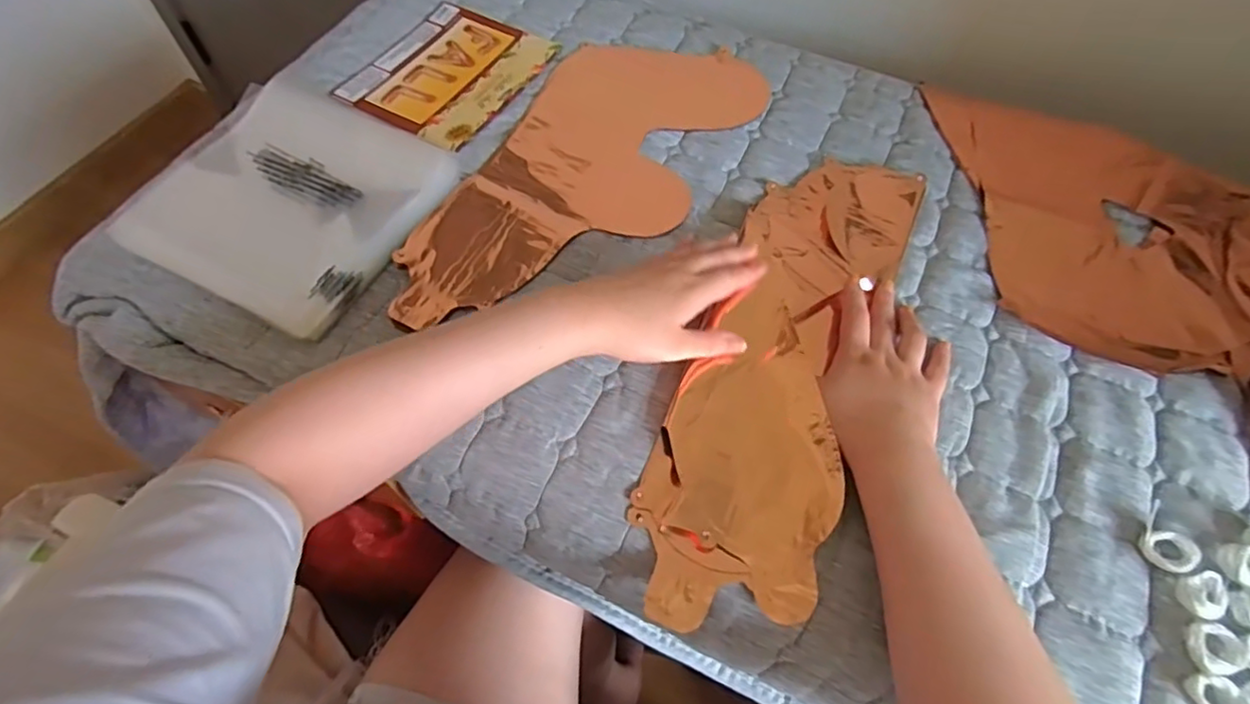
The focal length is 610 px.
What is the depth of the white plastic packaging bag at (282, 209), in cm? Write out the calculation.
Edge pixels: (109, 233), (459, 172)
Physical size ≈ 31.6 cm
Apparent size = sqrt((459 - 109)^2 + (233 - 172)^2) = 355 px
Distance from the camera = focal length * physical size / apparent size = 610 * 31.6 / 355 = 54.3 cm
